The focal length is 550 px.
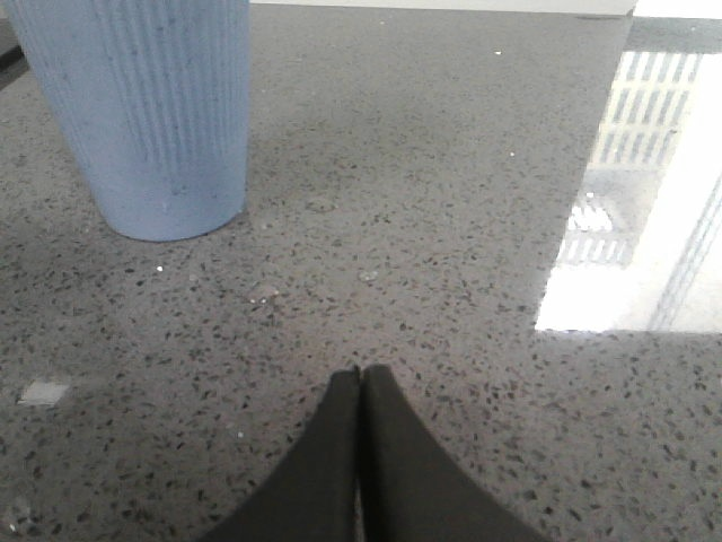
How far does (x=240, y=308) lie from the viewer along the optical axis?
0.184m

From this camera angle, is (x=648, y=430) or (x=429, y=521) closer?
(x=429, y=521)

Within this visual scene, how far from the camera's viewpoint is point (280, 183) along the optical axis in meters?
0.249

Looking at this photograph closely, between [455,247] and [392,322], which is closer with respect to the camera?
[392,322]

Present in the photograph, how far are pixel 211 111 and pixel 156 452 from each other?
0.348ft

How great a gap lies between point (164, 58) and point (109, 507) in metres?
0.120

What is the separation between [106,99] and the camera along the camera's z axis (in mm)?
164

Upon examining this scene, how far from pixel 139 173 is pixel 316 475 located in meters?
0.142

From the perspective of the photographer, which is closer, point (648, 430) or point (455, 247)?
point (648, 430)

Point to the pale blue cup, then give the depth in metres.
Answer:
(141, 107), 0.168 metres

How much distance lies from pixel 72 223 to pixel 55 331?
2.42 inches

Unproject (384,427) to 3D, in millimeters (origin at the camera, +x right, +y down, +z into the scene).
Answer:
(3, 27, 88)

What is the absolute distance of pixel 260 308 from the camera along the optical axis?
0.184 metres

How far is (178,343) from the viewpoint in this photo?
0.170 m

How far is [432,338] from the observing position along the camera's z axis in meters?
0.177

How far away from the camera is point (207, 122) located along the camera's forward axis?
18.4cm

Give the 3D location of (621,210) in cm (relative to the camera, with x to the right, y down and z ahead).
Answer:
(11.2, -2.1, 24.5)

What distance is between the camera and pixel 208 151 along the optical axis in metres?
0.192
